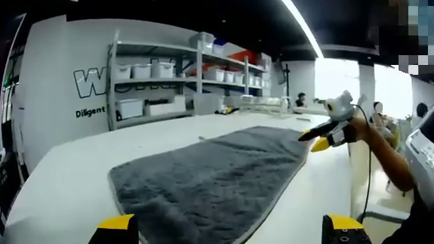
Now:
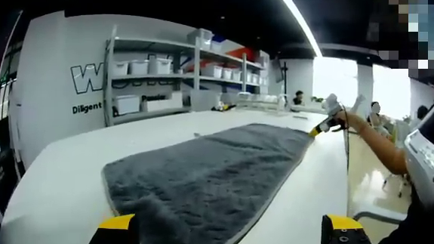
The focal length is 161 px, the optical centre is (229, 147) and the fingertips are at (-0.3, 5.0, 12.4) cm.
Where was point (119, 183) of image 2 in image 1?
[127, 186]
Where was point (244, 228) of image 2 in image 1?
[250, 228]
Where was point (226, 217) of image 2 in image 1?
[233, 218]
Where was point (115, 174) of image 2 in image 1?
[123, 178]
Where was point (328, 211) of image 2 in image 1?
[330, 212]
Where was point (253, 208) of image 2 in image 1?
[259, 209]
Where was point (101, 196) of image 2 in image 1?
[108, 198]
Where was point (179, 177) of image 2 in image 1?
[186, 179]
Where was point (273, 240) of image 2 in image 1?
[279, 239]
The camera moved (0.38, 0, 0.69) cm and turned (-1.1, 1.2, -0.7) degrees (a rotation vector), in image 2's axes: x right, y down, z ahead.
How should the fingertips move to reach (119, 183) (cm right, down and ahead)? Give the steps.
Same point in image 1: (127, 186)
Lens distortion: too large to triangulate
Depth ~ 23.4 cm
Right of the camera ~ -19.6 cm
Down from the camera ~ 6.6 cm
From the fingertips = (right, down, depth) - fingertips = (-19.6, 6.6, 23.4) - (-0.3, 5.0, 12.4) = (-19.3, 1.6, 11.0) cm
Between the fingers? no
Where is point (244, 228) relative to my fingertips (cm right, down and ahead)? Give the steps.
Same point in image 1: (250, 228)
Lens distortion: small
Corrected for the turn = (250, 228) rotated by (1.1, -1.2, 0.7) degrees = (245, 224)
Shift in y = 224 - 228 = -4 px, too small to triangulate
Depth ~ 17.0 cm
Right of the camera ~ 1.8 cm
Down from the camera ~ 9.5 cm
From the fingertips = (right, down, depth) - fingertips = (1.8, 9.5, 17.0) - (-0.3, 5.0, 12.4) = (2.1, 4.5, 4.6) cm
Between the fingers? no
